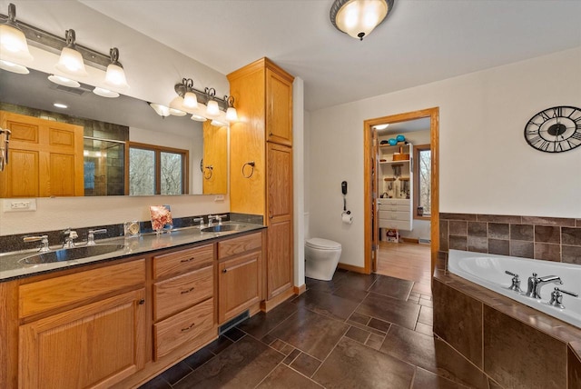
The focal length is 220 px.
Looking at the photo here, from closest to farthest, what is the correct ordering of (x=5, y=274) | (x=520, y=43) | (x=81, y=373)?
(x=5, y=274), (x=81, y=373), (x=520, y=43)

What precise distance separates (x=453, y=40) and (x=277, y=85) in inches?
64.6

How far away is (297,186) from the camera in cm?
255

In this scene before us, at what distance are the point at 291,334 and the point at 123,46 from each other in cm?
270

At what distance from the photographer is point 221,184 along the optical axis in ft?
7.88

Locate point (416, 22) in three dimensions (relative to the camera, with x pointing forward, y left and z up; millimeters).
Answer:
(1710, -980, 1341)

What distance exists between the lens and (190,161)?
218cm

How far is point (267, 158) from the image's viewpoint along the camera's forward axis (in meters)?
2.21

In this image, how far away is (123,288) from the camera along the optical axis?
1.27 meters

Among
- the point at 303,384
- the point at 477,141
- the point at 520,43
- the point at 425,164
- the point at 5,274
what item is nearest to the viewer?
the point at 5,274

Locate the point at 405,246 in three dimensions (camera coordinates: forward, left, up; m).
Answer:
(4.62, -2.42, -1.10)

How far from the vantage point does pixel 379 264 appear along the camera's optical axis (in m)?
3.63

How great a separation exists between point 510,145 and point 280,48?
8.37ft

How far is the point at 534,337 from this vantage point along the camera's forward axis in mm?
1172

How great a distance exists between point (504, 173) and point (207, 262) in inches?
121

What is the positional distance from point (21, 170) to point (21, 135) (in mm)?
209

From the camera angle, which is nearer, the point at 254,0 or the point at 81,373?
the point at 81,373

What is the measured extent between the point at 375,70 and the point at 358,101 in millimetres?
823

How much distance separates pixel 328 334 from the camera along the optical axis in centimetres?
186

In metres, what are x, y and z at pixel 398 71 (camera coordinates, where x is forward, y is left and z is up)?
(2.45, -1.21, 1.37)

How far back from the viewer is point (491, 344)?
139 cm

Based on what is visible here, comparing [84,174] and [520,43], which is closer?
[84,174]

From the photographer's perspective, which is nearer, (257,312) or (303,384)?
(303,384)
